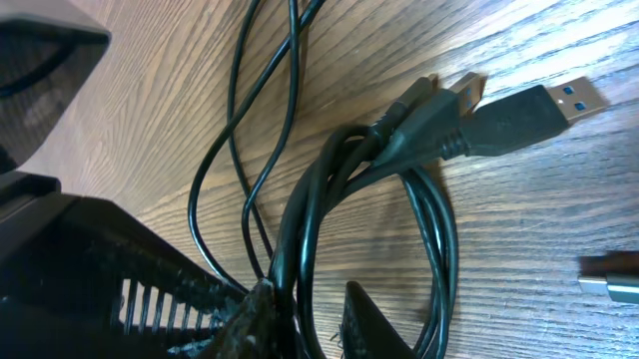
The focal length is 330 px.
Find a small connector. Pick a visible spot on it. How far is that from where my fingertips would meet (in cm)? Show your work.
Where the fingertips would meet: pixel (316, 296), depth ≈ 9.5 cm
Small connector: pixel (580, 103), depth ≈ 10.1 cm
Ahead = object depth - fingertip depth = 10.1 - 9.5 = 0.6 cm
Right of the fingertips ≈ 8.3 cm
Down from the fingertips ≈ -5.8 cm
Total distance = √(ahead² + right² + down²) = √(0.6² + 8.3² + (-5.8)²) = 10.1 cm
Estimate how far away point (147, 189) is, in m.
0.36
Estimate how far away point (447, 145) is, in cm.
11.3
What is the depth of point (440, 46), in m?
0.13
